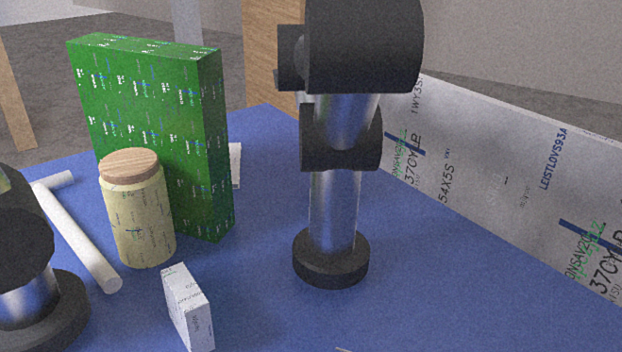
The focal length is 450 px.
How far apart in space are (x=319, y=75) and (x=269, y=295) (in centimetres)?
32.1

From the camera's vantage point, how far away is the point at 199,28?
2.385 metres

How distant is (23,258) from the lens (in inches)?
16.42

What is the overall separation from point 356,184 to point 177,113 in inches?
9.29

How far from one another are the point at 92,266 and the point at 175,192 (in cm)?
14.3

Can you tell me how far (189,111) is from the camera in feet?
1.773

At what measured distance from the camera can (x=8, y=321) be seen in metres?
0.456

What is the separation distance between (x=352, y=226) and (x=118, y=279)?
0.993 ft

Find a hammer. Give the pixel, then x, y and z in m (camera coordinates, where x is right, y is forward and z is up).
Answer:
(74, 231), at (-0.336, 0.620, -0.079)

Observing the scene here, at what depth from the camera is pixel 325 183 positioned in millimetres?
515

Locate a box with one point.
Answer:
(188,310)

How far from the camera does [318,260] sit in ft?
1.873

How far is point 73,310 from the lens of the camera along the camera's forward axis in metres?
0.489

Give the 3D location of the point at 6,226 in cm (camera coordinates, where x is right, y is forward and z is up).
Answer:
(-27.8, 39.5, -4.6)

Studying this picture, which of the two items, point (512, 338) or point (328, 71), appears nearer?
point (328, 71)

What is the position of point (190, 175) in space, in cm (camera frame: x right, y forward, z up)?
(-16.2, 59.4, 0.2)

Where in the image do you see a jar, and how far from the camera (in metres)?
(138, 207), 0.540 metres

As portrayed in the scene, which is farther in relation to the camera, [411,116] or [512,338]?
[411,116]

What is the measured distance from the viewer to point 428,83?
0.850 meters

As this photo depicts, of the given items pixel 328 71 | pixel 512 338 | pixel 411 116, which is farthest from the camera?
pixel 411 116
